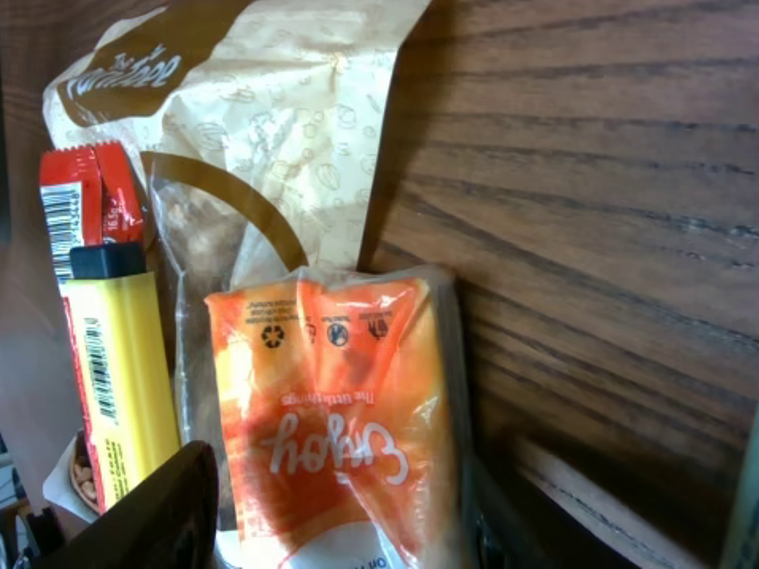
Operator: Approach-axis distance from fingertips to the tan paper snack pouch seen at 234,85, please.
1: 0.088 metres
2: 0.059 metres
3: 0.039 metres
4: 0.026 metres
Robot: 3: 0.039 metres
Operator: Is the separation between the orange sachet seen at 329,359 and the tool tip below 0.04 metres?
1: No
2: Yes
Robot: 2: Yes
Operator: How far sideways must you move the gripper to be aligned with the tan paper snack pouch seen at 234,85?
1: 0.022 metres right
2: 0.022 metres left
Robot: 2: 0.022 metres left
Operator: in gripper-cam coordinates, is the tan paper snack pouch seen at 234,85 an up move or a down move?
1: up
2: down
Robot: 1: up
